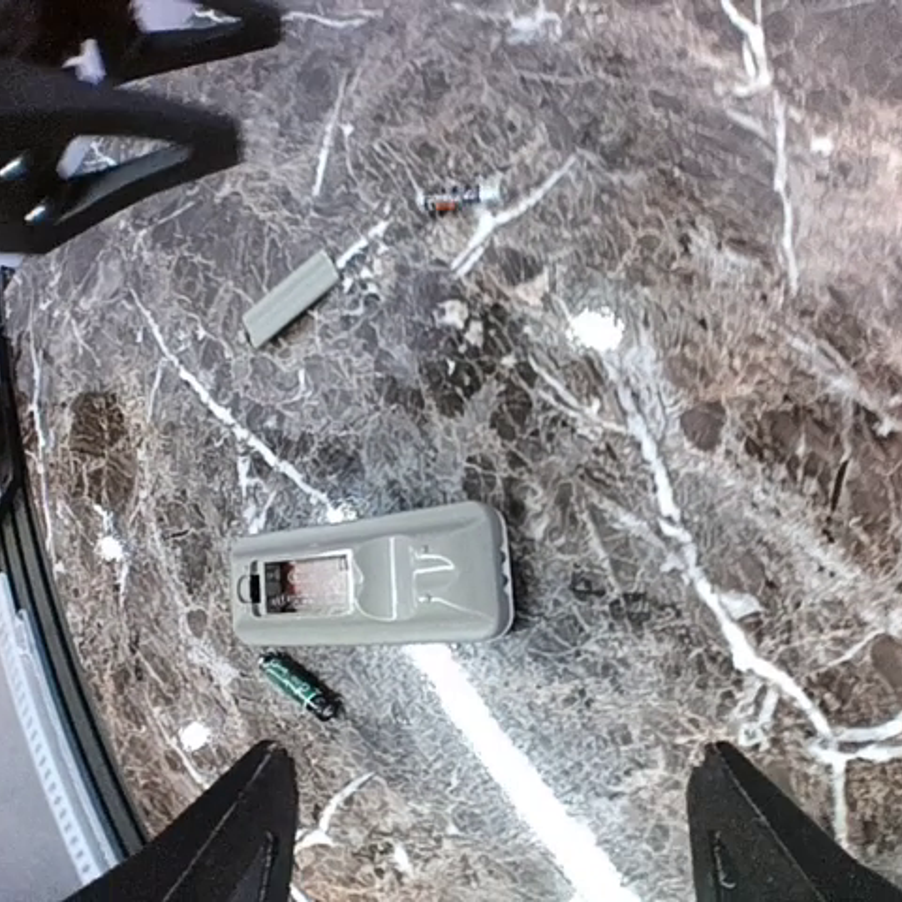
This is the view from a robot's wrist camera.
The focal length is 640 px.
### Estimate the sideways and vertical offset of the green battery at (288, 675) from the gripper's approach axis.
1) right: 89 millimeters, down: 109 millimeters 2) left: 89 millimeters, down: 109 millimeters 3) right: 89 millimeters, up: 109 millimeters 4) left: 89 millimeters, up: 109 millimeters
2

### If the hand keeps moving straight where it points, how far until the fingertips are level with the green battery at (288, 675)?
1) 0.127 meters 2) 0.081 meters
1

